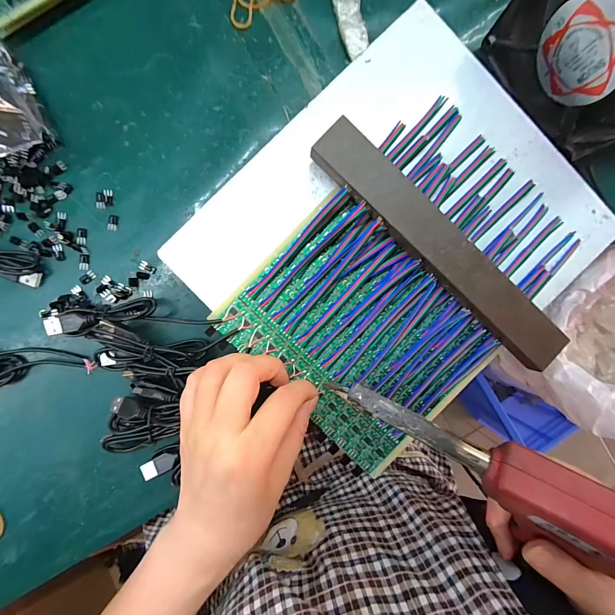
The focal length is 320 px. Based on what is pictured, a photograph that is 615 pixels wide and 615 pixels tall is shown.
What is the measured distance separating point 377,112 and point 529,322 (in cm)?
17.6

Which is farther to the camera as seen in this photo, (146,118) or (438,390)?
(146,118)

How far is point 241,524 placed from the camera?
0.181m

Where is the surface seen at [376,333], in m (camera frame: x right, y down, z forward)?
(0.049, 0.018, 0.230)

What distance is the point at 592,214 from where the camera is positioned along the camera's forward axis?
0.233m

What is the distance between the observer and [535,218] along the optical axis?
230mm

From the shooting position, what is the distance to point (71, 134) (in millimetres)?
255

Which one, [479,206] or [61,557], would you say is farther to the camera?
[61,557]

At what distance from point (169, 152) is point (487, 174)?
24.2 centimetres

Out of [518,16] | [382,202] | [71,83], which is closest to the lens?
[382,202]

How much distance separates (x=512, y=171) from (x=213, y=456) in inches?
10.54

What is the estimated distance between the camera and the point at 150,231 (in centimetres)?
25.7

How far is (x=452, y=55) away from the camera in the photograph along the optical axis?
227 mm

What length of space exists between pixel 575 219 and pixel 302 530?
0.999ft

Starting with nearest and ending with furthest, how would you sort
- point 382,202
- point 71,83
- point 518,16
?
point 382,202, point 518,16, point 71,83

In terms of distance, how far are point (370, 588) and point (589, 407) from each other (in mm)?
601

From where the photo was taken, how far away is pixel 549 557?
0.559ft

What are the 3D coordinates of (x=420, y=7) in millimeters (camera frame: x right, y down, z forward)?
(78, -207, 223)

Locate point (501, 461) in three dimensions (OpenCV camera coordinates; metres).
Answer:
(0.099, 0.079, 0.166)

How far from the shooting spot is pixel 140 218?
257 mm

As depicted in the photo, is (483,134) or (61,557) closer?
(483,134)

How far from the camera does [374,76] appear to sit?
0.733 ft

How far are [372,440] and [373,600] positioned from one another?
0.286 ft
